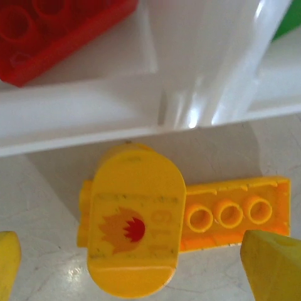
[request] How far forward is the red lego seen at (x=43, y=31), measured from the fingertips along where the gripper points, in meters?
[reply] Roughly 0.035 m ahead of the tips.
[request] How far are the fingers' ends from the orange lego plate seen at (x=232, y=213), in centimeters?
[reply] My estimate: 6.1 cm.
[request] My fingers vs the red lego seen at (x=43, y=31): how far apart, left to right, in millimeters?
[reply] 32 mm left, approximately.
